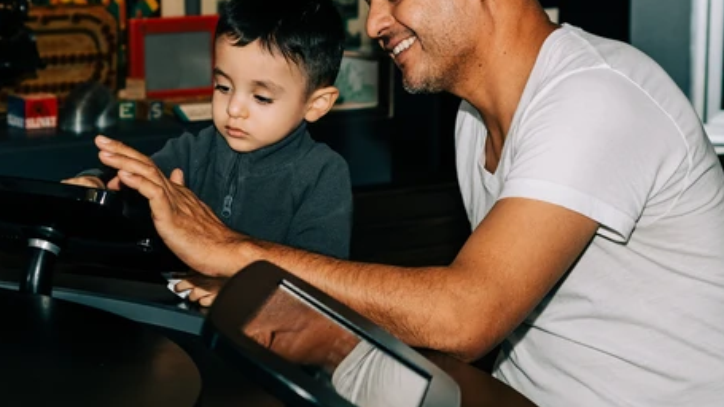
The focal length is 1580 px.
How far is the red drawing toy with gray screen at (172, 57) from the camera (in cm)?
360.4
